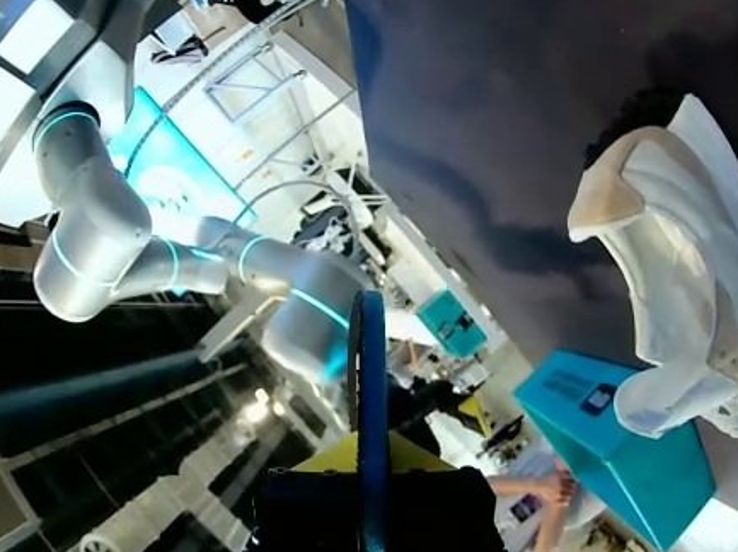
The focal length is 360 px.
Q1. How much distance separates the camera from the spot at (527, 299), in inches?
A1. 25.2 in

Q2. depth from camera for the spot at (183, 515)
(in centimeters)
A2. 374.5 cm

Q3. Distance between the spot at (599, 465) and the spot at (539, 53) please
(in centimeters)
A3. 81.0 cm

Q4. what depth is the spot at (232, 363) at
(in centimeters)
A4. 721.1 cm

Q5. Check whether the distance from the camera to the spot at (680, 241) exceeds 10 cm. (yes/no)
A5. Yes

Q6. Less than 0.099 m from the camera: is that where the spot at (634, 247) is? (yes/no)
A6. No

